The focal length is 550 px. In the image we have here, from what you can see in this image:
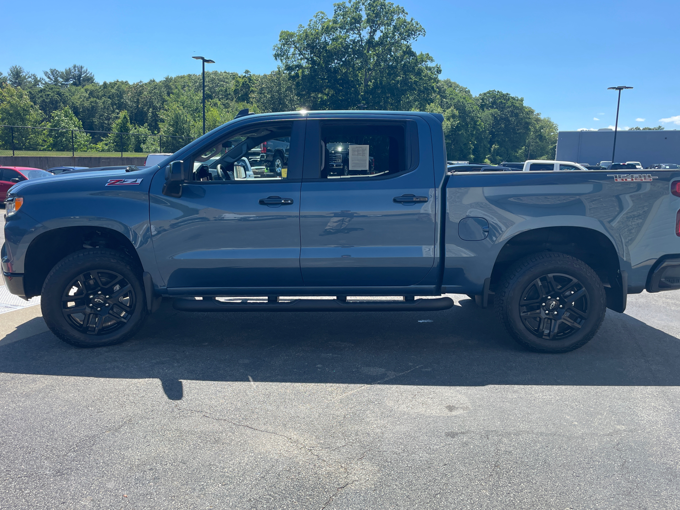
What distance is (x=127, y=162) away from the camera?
36.0 m

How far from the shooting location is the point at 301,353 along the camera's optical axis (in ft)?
16.1

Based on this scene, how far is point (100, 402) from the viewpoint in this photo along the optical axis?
386 cm

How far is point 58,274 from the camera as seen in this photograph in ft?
15.8

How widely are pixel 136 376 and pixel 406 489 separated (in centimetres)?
250

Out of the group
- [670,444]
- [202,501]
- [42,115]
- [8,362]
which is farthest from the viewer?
[42,115]

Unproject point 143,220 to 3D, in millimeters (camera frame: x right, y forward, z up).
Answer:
(-1725, 4791, 304)

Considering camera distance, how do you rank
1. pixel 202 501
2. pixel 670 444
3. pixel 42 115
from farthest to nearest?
pixel 42 115 → pixel 670 444 → pixel 202 501

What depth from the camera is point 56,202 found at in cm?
481

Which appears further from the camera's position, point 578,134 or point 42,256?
point 578,134

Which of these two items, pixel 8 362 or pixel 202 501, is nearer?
pixel 202 501

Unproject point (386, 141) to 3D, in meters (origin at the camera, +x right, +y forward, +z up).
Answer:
(0.42, 4.93, 1.03)

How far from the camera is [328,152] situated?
4906mm

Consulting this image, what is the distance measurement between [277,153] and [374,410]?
244cm

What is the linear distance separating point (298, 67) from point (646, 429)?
55.1 m

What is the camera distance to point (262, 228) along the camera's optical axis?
4766 millimetres

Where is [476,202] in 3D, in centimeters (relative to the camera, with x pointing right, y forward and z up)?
(118, 472, 45)

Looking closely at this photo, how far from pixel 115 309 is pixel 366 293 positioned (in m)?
2.29

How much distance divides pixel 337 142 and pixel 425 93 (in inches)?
2075

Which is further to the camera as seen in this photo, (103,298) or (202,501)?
(103,298)

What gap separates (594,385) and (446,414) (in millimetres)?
1365

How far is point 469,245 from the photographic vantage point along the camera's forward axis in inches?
188

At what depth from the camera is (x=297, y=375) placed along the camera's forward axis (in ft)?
14.4
